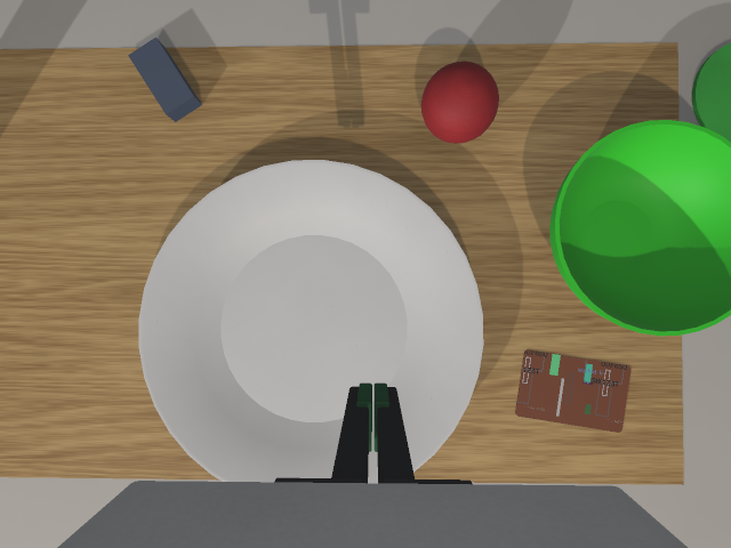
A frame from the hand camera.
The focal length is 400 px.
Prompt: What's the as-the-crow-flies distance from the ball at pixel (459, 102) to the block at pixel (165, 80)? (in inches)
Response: The distance is about 9.1 in.

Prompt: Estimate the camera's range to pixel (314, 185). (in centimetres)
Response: I'd say 31.4 cm.

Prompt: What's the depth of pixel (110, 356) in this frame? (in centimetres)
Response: It's 33.3 cm away.

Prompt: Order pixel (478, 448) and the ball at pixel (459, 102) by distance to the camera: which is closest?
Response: The ball at pixel (459, 102) is closest.

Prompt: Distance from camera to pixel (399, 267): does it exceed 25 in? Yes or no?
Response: No.

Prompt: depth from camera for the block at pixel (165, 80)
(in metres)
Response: 0.320 m.

